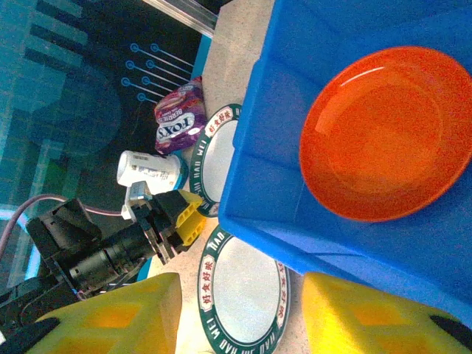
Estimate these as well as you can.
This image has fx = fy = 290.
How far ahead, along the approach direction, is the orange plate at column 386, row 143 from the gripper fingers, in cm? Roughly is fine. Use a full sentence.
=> The approach depth from the fingertips to the orange plate at column 386, row 143 is about 17 cm.
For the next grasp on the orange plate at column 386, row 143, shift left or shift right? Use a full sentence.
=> To bring the tool in line with the orange plate at column 386, row 143, nudge it right.
